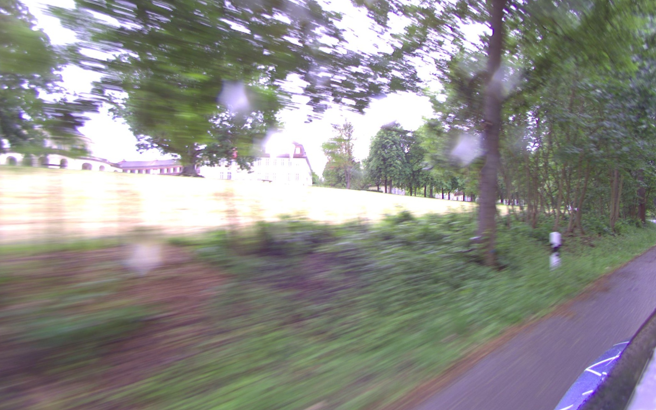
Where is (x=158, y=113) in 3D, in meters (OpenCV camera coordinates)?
(-3.80, -1.98, 7.58)

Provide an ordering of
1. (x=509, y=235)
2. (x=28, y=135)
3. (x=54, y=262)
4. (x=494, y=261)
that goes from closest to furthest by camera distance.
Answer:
(x=54, y=262), (x=494, y=261), (x=509, y=235), (x=28, y=135)

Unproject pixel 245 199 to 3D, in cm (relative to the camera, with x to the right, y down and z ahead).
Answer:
(-465, -32, 1916)

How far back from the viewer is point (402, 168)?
74.0m

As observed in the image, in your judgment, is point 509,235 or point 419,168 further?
point 419,168

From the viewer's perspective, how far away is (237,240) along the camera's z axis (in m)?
7.03

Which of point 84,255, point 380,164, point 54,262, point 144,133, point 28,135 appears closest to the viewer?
point 54,262

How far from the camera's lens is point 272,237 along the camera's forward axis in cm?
627

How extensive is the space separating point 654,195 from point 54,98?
131ft

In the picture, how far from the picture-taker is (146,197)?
16167mm

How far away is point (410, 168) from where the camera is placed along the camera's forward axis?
74290 mm

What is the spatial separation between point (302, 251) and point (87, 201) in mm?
11326

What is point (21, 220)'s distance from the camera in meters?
8.30

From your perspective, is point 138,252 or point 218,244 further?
point 218,244

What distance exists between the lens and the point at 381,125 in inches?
259

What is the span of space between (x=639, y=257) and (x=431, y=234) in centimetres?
665

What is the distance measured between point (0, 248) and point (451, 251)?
26.9ft

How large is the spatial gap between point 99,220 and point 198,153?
5027 cm

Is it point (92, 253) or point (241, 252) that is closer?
point (92, 253)

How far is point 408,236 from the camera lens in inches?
315

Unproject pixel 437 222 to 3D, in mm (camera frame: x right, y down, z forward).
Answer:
(3162, 485, 9895)

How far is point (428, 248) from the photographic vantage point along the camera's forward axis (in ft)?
26.4

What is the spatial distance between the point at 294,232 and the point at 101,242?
339 centimetres
